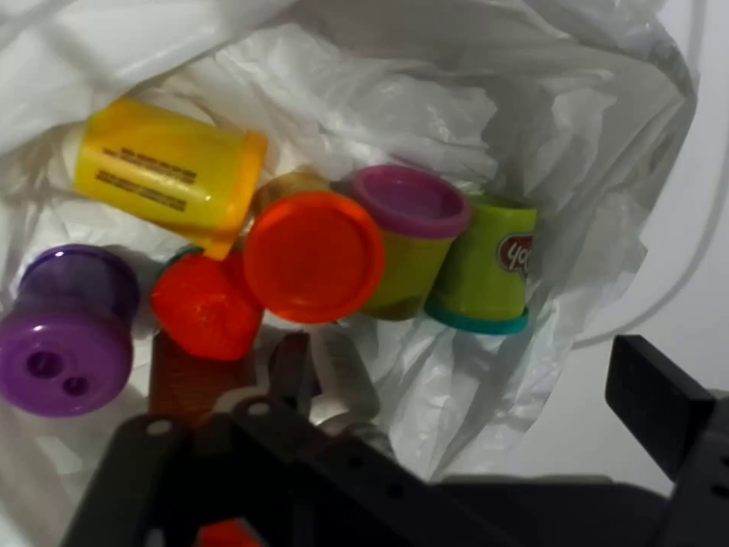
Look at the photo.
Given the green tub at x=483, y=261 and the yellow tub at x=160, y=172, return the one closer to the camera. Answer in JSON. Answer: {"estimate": "yellow tub"}
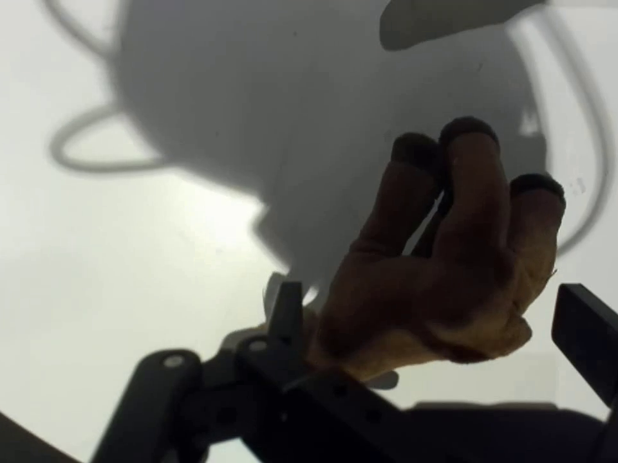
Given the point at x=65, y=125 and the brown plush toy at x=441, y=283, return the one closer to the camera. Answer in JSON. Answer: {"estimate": "brown plush toy at x=441, y=283"}
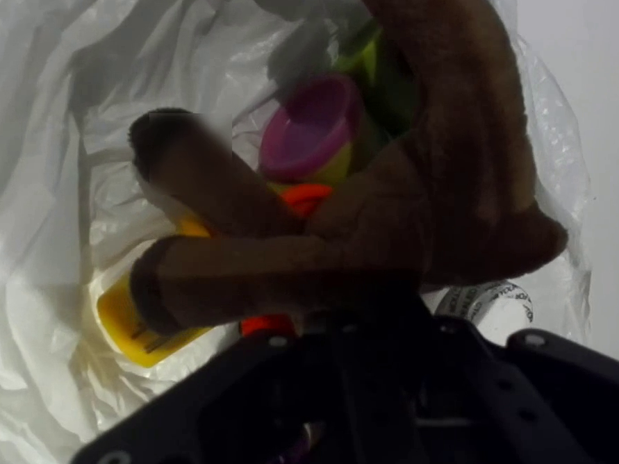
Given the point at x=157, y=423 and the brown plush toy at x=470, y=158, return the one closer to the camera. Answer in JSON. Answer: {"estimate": "point at x=157, y=423"}
